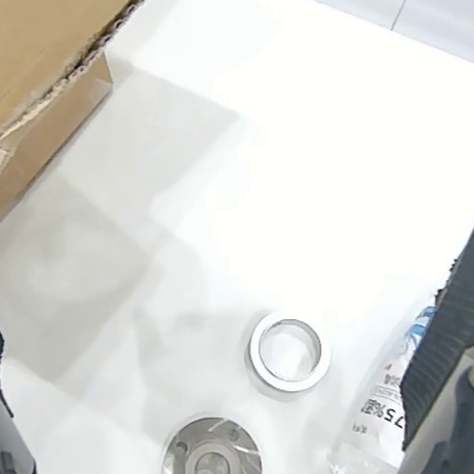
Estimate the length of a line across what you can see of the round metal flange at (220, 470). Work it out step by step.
True span ≈ 5.5 cm
Edges: (163, 470), (261, 470)
Span in the image = 261 − 163 = 98 px
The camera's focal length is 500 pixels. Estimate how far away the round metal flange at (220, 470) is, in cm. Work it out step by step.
Distance from the camera = focal length × true span / span in the image = 500 × 5.5 / 98 = 28.1 cm
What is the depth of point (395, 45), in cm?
39.8
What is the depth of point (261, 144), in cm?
36.3
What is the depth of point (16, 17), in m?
0.175
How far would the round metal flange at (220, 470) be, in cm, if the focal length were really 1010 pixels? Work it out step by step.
Distance from the camera = focal length × true span / span in the image = 1010 × 5.5 / 98 = 56.7 cm
